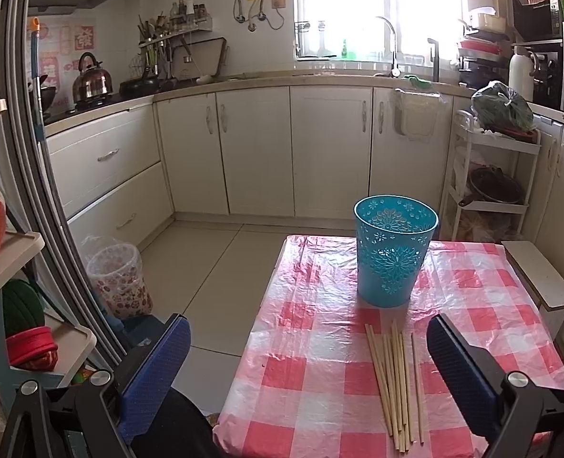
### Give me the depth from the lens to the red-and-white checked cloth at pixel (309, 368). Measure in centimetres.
About 37.5 cm from the camera.

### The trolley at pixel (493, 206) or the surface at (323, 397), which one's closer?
The surface at (323, 397) sits closer.

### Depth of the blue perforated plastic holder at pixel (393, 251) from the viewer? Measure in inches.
It's 15.8 in away.

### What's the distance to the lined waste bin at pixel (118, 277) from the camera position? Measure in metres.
Estimated at 0.904 m.

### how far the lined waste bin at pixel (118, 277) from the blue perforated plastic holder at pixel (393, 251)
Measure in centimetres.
89.9 cm or so.

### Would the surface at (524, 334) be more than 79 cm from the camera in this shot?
no

